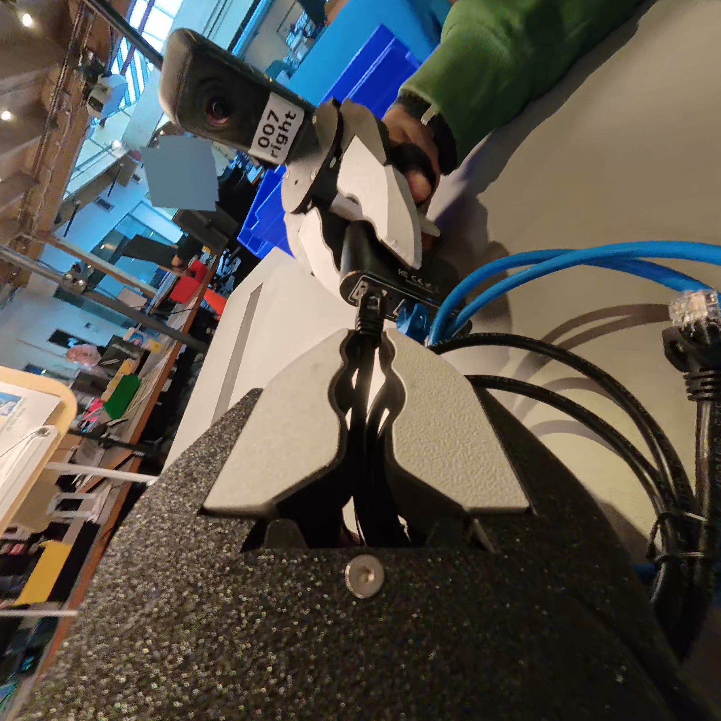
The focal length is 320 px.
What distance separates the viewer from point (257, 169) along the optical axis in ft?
10.29

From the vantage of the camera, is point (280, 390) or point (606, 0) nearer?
point (280, 390)

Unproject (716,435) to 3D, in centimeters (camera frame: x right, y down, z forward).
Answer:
(11.2, 2.3, 9.8)

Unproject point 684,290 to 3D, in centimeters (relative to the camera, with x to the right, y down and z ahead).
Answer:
(12.3, -2.7, 11.8)

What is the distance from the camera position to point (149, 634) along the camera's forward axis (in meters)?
0.04

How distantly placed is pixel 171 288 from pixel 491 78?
201.34 inches

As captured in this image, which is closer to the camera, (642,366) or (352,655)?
(352,655)

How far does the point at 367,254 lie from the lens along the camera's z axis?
0.16 metres

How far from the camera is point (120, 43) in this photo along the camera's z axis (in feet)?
15.41

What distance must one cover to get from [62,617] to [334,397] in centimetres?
165.1

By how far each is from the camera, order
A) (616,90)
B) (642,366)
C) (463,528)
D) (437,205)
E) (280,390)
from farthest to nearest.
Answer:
(437,205) > (616,90) > (642,366) > (280,390) > (463,528)

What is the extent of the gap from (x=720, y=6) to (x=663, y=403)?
259 millimetres

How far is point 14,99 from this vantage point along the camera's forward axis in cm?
430.6

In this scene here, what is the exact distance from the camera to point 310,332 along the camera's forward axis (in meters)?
0.38

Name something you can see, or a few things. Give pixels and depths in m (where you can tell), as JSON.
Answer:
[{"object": "black ethernet cord", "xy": [359, 394]}, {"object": "blue cord", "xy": [563, 262]}, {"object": "switch", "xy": [368, 258], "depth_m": 0.155}]

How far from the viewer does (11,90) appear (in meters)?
4.12

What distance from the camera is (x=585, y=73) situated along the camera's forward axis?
24.7cm

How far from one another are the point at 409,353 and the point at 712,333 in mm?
98
